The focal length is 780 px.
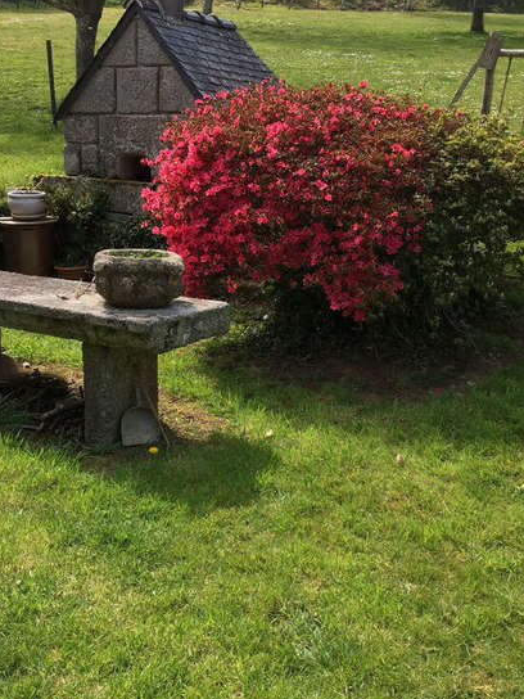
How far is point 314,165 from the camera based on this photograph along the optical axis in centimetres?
549

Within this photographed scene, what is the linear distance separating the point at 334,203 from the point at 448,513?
2.42 meters

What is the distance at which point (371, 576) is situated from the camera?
3.30 meters

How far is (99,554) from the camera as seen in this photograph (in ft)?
10.9

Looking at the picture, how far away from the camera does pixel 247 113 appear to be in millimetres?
5968

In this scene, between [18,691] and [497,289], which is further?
[497,289]

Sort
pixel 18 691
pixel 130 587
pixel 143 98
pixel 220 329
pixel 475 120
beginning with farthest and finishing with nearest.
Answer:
pixel 143 98, pixel 475 120, pixel 220 329, pixel 130 587, pixel 18 691

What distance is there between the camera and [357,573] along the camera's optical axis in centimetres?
330

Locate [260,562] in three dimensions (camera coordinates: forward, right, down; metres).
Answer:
(3.34, -0.01, 0.90)

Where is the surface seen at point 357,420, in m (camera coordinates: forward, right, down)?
(4.93, 0.60, 0.44)

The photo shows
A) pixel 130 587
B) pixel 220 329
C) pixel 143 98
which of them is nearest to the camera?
pixel 130 587

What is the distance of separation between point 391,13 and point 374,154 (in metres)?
33.7

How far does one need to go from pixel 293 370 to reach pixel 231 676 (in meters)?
3.29

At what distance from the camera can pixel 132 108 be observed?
8.30m

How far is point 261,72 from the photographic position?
928cm

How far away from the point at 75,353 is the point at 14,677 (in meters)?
3.60

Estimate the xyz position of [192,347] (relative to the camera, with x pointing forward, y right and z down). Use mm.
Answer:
(6243, -565, -18)

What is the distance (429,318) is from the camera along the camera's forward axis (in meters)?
5.74

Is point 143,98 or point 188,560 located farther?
point 143,98

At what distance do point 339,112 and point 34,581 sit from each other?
405cm

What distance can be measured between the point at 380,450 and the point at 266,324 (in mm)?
2076

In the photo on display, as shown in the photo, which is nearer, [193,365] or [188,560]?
[188,560]

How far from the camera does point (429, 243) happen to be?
575 cm
